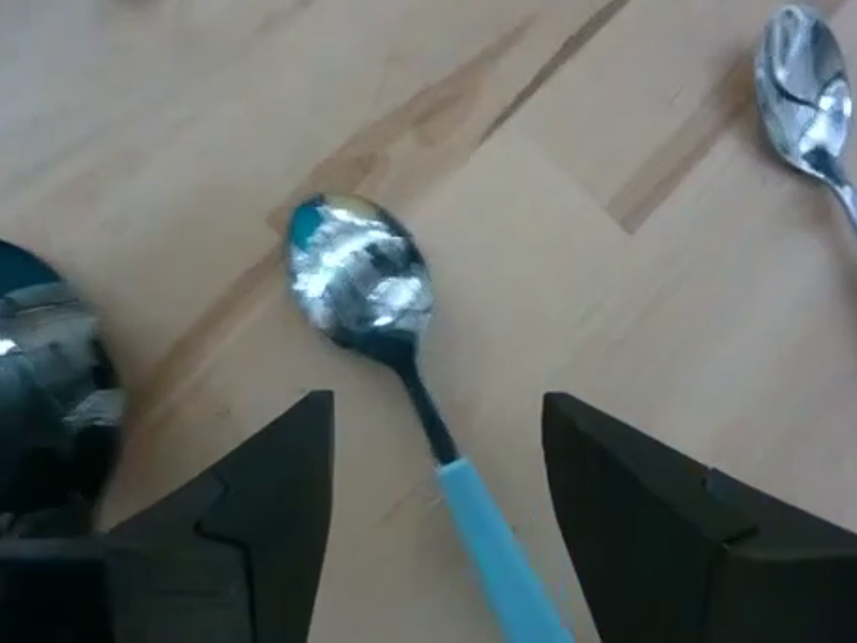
If the silver spoon at (365,294) is nudged a bit to the right in the camera view, does the horizontal gap between it and the dark spoon at (0,380) shrink? no
Suppose the dark spoon at (0,380) gets flicked horizontally so it crosses the whole picture before leaving. Does it go left or right? right
